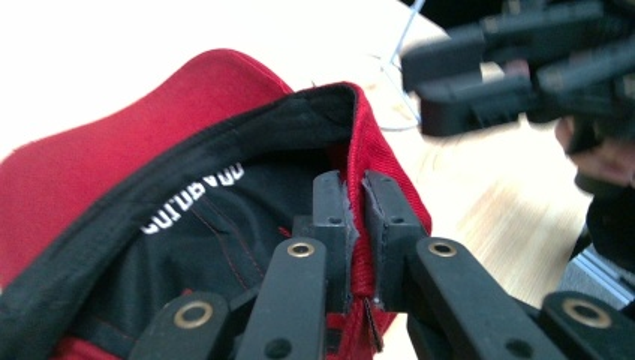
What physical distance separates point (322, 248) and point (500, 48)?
0.499ft

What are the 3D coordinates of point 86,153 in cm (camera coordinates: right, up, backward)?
(-15.2, 1.7, -21.1)

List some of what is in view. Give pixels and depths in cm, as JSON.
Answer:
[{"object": "red cap", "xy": [137, 143], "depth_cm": 22.3}]

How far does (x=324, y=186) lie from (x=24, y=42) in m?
0.337

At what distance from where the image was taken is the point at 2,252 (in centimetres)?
16.9

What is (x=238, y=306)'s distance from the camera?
0.210 ft

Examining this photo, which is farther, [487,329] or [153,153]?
[153,153]

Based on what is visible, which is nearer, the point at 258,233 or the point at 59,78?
the point at 258,233

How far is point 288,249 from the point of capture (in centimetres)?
7.0

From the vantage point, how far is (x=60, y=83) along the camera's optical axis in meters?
0.262

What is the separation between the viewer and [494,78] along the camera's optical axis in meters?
0.124

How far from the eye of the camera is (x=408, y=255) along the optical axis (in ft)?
0.242

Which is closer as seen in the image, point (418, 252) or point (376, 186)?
point (418, 252)

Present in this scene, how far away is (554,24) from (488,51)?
28 millimetres

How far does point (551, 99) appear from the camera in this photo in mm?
117

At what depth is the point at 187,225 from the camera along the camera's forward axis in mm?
197

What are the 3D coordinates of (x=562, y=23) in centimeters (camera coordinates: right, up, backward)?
(11.3, 7.2, -14.9)

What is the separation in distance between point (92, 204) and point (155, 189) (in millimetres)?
33
